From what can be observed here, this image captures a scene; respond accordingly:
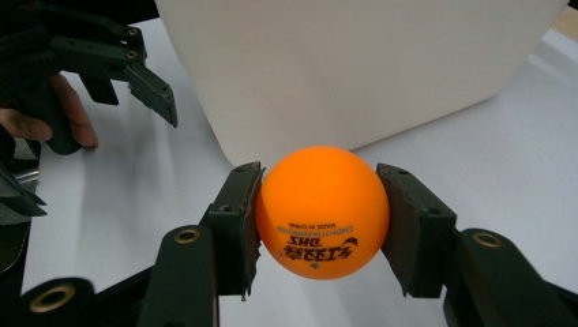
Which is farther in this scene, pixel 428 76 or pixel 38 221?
pixel 38 221

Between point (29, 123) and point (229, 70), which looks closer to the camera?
point (229, 70)

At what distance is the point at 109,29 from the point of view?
0.186 meters

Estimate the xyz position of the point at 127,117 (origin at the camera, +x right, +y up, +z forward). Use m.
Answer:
(-0.147, 0.042, 0.270)

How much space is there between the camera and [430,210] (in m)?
0.070

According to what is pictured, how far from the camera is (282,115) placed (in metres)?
0.168

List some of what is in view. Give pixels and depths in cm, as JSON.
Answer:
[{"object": "orange ball", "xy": [321, 210], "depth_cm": 6.1}]

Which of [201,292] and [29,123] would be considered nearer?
[201,292]

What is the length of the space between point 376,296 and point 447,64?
0.481 feet

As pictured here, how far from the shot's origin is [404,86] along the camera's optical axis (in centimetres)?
18.4

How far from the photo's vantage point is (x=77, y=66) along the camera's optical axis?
0.597ft

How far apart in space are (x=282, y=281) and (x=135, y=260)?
9.8 cm

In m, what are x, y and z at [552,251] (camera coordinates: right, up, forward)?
(0.160, -0.053, 0.178)

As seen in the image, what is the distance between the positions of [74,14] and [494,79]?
0.952ft

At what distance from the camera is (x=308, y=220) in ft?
0.201

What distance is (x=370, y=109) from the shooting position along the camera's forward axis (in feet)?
0.627

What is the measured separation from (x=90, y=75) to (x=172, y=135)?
7.7cm

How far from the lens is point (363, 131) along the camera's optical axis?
0.683 feet
